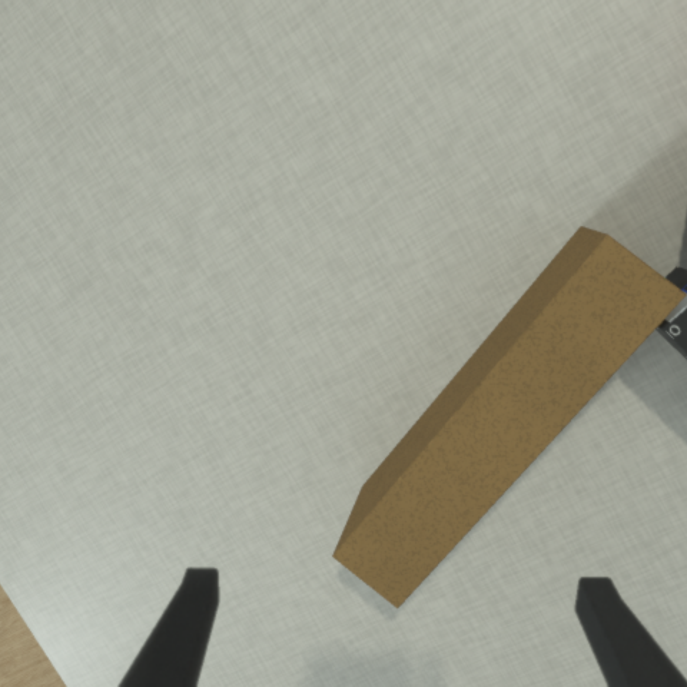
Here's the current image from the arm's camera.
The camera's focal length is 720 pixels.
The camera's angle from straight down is 16 degrees.
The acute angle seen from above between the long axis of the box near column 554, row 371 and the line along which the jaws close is 54 degrees.
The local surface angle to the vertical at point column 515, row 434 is 90 degrees.
